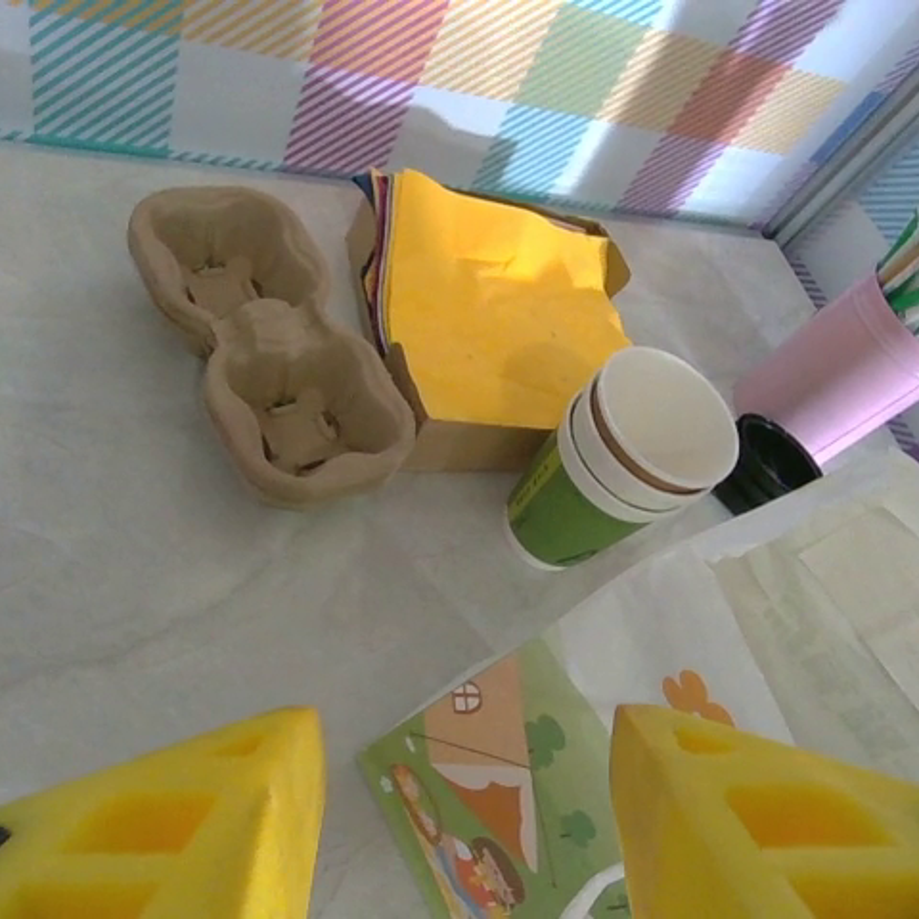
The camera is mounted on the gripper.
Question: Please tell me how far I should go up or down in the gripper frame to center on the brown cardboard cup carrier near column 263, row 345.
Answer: 2.1 inches down

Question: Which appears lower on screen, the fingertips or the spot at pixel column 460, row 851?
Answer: the spot at pixel column 460, row 851

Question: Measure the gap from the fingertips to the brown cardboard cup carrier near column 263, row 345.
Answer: roughly 14.1 inches

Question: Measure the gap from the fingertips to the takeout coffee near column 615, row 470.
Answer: roughly 12.0 inches

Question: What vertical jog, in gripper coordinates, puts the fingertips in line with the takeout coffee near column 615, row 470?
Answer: 4.0 inches down

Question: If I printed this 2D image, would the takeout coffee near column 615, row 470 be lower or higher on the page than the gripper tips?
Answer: higher

